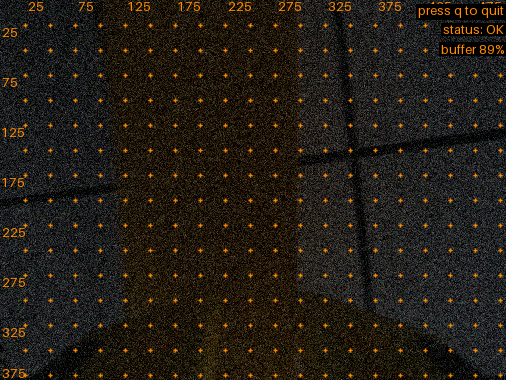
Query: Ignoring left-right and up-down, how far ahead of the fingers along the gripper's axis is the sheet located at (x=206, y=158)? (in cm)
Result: approximately 5.7 centimeters
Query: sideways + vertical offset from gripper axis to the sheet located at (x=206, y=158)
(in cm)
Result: left 2.1 centimeters and up 2.6 centimeters
